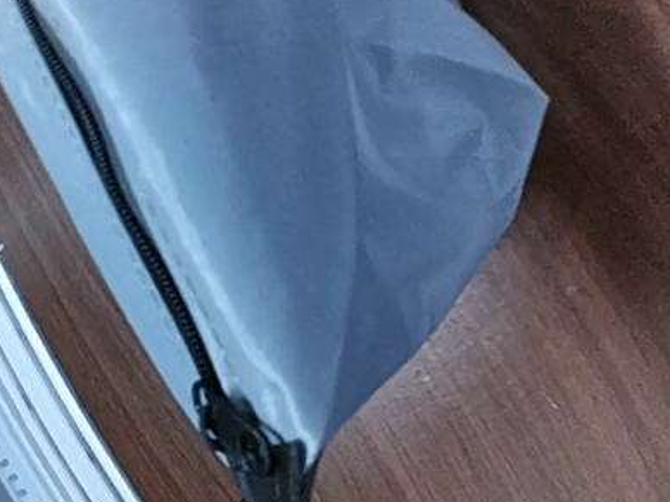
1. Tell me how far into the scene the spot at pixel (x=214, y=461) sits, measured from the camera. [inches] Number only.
9.2
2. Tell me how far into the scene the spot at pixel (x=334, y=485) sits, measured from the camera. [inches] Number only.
8.3
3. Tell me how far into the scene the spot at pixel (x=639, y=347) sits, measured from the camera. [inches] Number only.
6.1
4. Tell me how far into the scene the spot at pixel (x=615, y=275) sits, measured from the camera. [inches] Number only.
6.1
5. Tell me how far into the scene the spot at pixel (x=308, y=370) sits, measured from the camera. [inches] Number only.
2.9
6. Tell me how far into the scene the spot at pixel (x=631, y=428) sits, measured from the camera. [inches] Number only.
6.3
